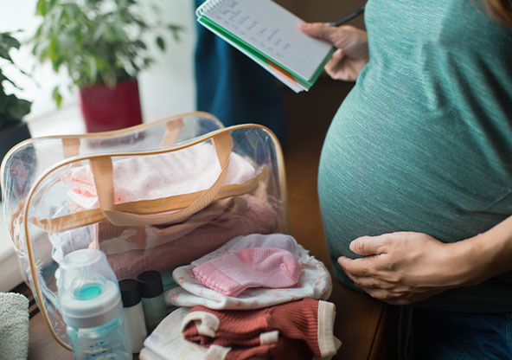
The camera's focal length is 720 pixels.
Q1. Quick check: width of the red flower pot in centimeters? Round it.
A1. 11

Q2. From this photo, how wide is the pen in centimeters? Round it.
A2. 1

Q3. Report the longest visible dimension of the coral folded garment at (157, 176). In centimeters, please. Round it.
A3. 24

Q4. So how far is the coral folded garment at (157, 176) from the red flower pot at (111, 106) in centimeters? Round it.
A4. 52

